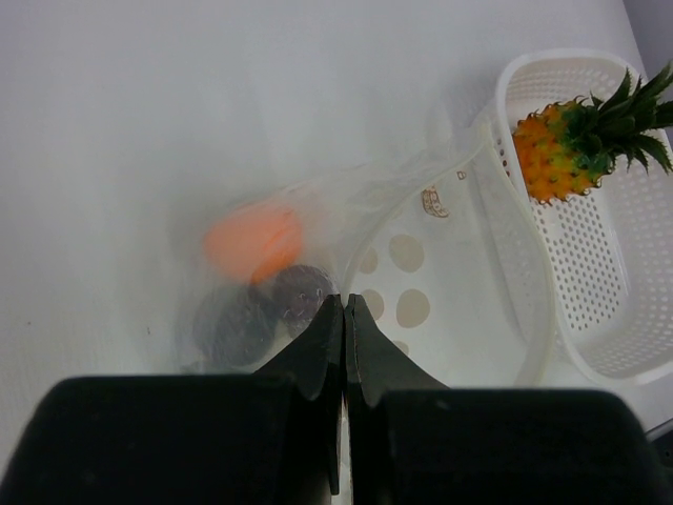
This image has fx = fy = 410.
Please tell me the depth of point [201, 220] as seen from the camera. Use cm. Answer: 37.2 cm.
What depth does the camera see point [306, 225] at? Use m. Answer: 0.399 m.
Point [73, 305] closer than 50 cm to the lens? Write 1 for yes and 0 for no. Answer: 1
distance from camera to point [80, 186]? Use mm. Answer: 343 mm.
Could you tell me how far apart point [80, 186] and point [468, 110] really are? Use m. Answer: 0.420 m.
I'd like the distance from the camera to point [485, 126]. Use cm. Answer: 45.3 cm.
